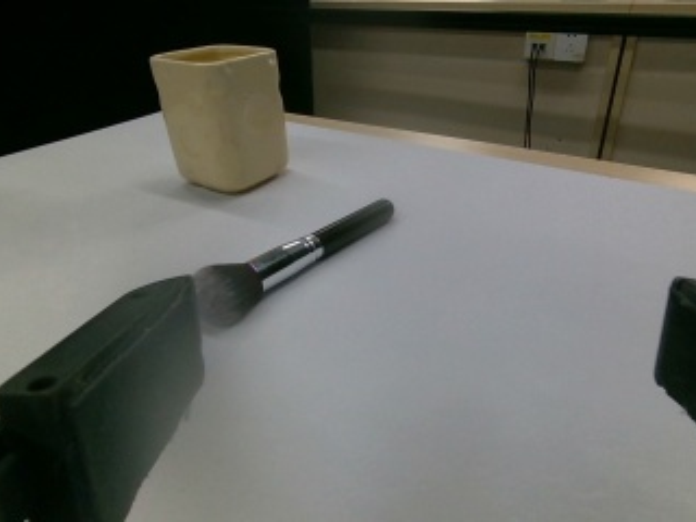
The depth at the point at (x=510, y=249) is 312 mm.
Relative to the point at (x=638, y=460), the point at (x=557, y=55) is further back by 1126 mm.
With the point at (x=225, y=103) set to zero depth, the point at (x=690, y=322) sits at -302 mm.
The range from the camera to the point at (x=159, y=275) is 313 mm.
